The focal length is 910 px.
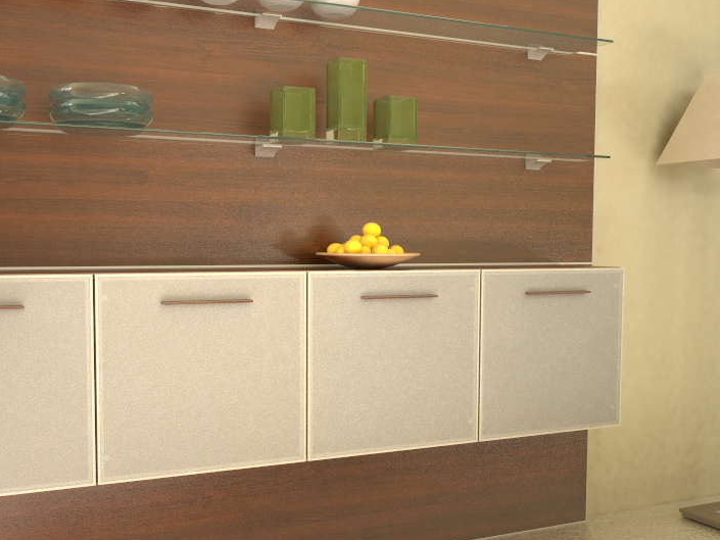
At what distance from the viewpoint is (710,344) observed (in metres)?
3.98

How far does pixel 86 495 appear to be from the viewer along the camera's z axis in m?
2.72

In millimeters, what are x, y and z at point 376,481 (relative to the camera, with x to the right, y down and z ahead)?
(58, 749, 3183)

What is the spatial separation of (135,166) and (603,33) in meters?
1.96

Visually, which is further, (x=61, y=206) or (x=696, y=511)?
(x=696, y=511)

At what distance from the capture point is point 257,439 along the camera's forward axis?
2.60 metres

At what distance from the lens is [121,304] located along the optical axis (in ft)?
7.91

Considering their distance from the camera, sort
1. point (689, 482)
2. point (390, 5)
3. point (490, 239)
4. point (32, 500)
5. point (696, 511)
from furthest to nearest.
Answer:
1. point (689, 482)
2. point (696, 511)
3. point (490, 239)
4. point (390, 5)
5. point (32, 500)

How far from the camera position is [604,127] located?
3.66 m

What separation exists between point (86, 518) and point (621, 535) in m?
2.00

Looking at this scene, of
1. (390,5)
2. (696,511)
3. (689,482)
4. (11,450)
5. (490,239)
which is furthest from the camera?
(689,482)

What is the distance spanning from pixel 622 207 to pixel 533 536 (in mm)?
1363

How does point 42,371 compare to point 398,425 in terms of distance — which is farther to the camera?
point 398,425

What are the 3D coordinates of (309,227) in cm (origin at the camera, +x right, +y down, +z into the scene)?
(-17, -14, 304)

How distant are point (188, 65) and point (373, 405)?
120 centimetres

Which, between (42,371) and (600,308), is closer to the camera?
(42,371)

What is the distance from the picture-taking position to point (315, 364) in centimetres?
268

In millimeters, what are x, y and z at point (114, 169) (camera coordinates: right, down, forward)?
(-739, -301, 2732)

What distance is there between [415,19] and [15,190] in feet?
4.41

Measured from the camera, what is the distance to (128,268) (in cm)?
275

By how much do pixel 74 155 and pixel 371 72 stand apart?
1.04 meters

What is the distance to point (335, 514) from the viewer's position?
311 centimetres

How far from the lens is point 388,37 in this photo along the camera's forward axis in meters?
3.15
